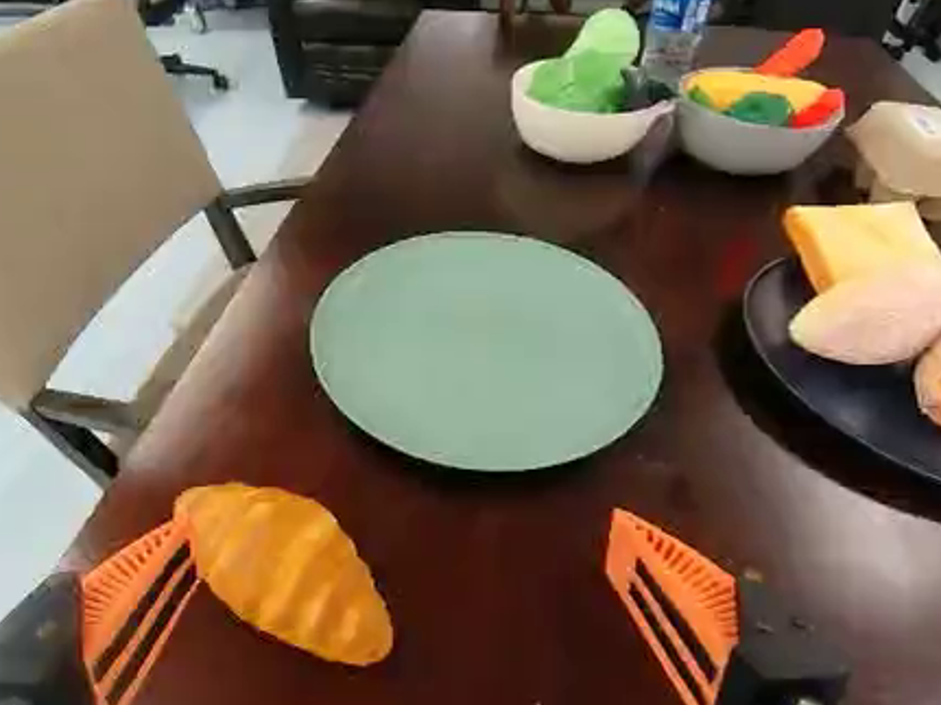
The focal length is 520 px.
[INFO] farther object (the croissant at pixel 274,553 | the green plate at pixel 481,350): green plate
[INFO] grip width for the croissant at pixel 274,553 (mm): 61
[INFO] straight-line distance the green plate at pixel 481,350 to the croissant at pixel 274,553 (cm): 22.1
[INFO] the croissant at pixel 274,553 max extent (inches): 5.1
